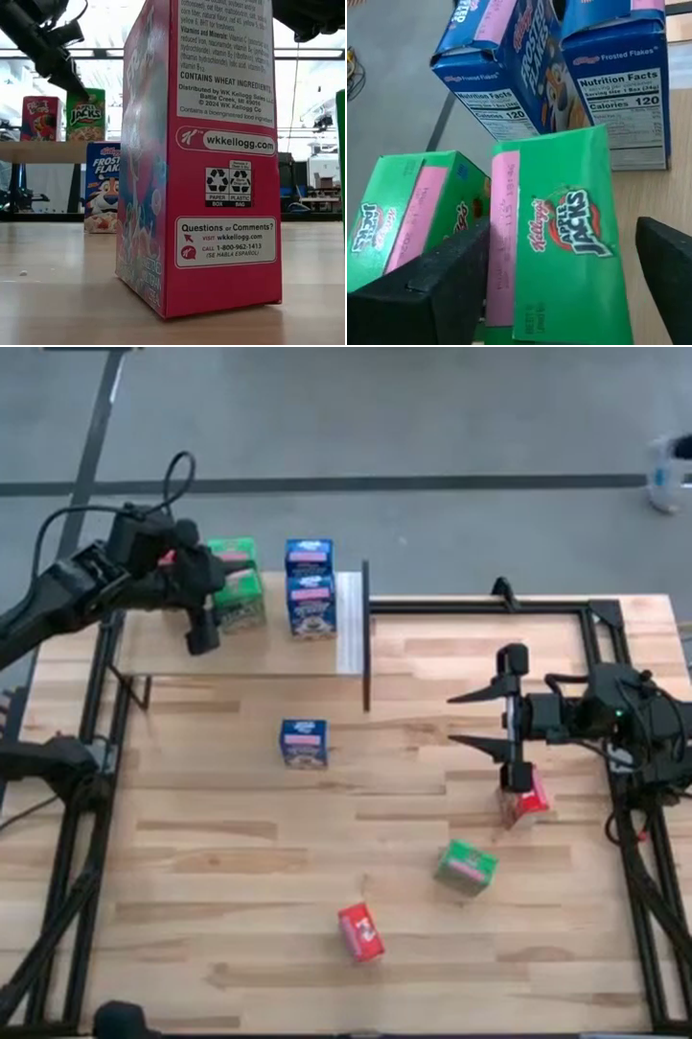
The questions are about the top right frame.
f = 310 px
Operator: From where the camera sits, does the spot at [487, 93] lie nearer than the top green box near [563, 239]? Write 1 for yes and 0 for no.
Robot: 0
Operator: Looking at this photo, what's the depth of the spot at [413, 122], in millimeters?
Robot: 1975
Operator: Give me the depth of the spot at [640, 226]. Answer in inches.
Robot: 3.9
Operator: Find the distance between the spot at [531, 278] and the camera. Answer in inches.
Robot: 3.5
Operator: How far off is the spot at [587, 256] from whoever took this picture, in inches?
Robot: 3.4
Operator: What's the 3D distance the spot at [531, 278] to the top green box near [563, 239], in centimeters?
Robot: 1.4
